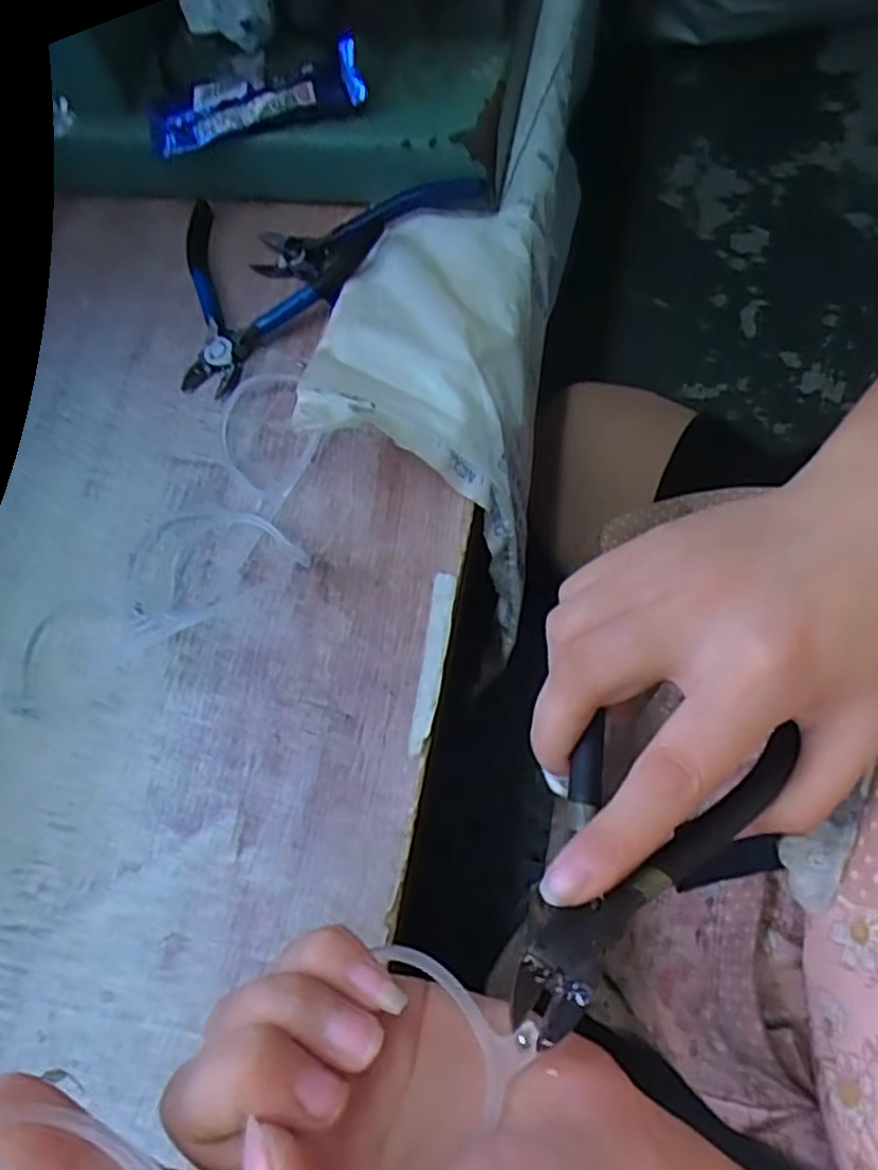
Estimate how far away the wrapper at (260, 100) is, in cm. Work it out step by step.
Opposite edges: (152, 142), (361, 71)
True size across the view ≈ 11.1 cm
Size in pixels = sqrt((361 - 152)^2 + (142 - 71)^2) = 221 px
Focal length ≈ 740 px
Depth = focal length * true size / size in pixels = 740 * 11.1 / 221 = 37.2 cm
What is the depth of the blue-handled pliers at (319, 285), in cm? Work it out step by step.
Opposite edges: (187, 228), (383, 228)
True size across the view ≈ 9.9 cm
Size in pixels = 383 - 187 = 196 px
Depth = focal length * true size / size in pixels = 740 * 9.9 / 196 = 37.4 cm
